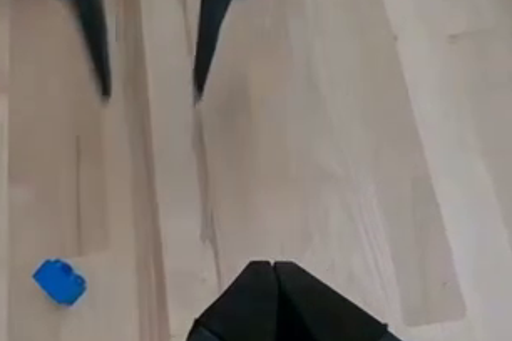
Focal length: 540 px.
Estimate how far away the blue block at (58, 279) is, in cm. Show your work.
Actual size ~ 4.1 cm
Edge pixels: (43, 264), (78, 299)
Size in pixels = sqrt((78 - 43)**2 + (299 - 264)**2) = 49 px
Distance from the camera = focal length * actual size / size in pixels = 540 * 4.1 / 49 = 45.2 cm
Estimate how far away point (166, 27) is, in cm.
53.7
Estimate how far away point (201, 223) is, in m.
0.47
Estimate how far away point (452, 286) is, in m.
0.43
